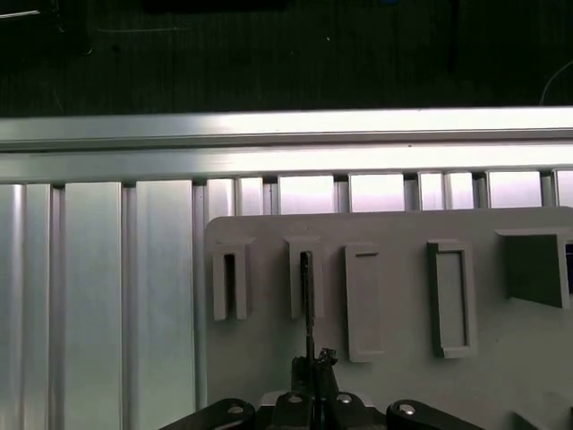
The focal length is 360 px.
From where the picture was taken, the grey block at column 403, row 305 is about 189 millimeters away.
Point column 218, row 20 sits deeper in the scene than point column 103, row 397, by 823 millimeters.
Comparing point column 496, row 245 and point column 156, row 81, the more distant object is point column 156, row 81.
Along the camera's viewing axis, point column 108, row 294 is 192 millimeters out.
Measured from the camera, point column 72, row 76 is 998 millimeters away.
